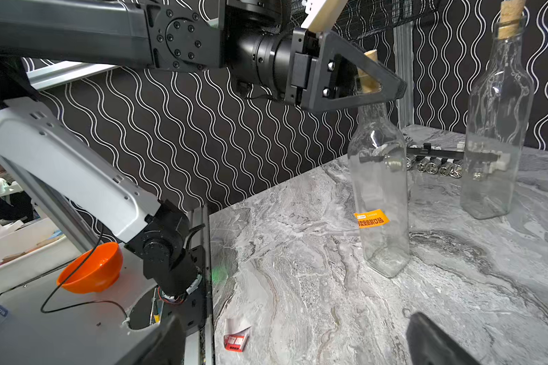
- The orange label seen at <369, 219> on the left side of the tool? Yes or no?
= No
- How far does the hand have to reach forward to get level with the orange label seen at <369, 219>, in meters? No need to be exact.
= 0.20
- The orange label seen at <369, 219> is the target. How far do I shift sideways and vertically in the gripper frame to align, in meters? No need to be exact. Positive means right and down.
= (0.09, 0.07)
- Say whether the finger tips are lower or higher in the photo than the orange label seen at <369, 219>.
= Lower
